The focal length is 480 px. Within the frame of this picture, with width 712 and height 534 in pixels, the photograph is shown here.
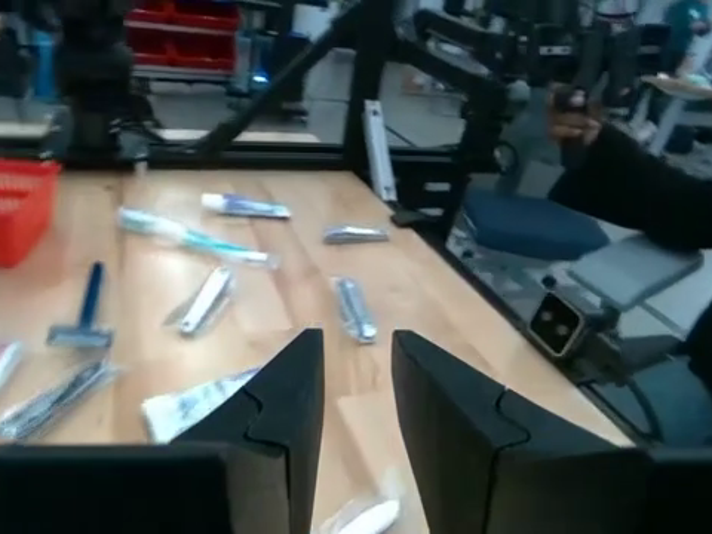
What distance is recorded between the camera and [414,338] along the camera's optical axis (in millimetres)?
99

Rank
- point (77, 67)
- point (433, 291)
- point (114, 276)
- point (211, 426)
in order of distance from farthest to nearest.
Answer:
point (77, 67), point (433, 291), point (114, 276), point (211, 426)

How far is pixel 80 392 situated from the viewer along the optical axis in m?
0.290

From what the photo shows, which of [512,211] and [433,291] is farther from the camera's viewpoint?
[512,211]

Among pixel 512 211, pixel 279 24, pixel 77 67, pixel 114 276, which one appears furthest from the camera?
pixel 279 24

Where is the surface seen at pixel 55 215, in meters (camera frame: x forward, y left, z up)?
(0.475, 0.314, 0.054)

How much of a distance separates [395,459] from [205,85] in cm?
390.0

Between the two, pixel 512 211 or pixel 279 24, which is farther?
pixel 279 24

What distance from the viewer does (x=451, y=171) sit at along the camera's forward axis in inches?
31.87

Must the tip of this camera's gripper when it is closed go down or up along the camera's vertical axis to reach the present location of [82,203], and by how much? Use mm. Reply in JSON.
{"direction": "up", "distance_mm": 90}

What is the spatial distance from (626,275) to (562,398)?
1.269ft

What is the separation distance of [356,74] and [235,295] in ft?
1.333

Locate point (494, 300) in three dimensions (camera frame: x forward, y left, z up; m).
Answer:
(0.486, -0.136, -0.033)

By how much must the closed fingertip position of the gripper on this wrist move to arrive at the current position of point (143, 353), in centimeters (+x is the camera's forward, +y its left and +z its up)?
(22.3, 15.4, -4.2)

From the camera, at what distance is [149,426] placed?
0.890ft

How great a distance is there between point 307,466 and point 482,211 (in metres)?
1.855

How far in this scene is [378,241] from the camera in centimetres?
55.2

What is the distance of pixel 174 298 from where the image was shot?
39.4 cm

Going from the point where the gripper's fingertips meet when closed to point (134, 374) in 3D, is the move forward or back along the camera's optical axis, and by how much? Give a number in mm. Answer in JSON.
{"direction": "forward", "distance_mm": 205}

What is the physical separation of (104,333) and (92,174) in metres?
0.339

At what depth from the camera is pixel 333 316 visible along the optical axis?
412 millimetres

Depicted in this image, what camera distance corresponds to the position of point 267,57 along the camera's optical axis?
366.0 cm

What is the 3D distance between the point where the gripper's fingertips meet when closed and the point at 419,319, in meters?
0.329

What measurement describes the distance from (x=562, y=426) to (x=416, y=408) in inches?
1.13

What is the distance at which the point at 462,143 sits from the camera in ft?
2.775

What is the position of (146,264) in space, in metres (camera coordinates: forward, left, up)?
(0.427, 0.194, 0.002)
